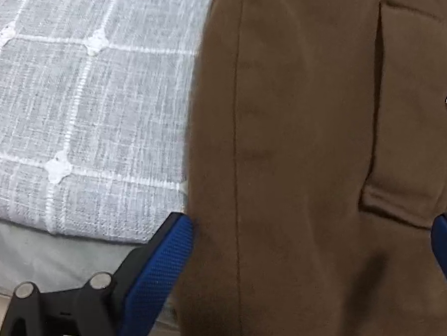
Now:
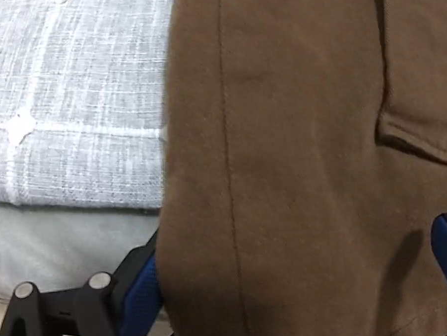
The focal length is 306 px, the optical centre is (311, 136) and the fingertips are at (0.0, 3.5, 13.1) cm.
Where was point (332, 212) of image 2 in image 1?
[316, 266]
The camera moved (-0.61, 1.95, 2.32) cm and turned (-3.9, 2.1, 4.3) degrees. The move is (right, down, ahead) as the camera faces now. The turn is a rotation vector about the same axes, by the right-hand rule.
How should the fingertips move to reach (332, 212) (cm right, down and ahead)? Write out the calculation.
In image 1: (316, 266)
Lens distortion: too large to triangulate
Depth by eye: about 9.8 cm
Right of the camera = (x - centre x) * depth / focal length = (332 - 311) * 9.8 / 306 = 0.7 cm
Down from the camera = (y - centre y) * depth / focal length = (212 - 136) * 9.8 / 306 = 2.4 cm
From the fingertips = (right, down, depth) - fingertips = (0.7, 2.4, 9.8) - (0.0, 3.5, 13.1) = (0.7, -1.1, -3.3) cm
Between the fingers? no
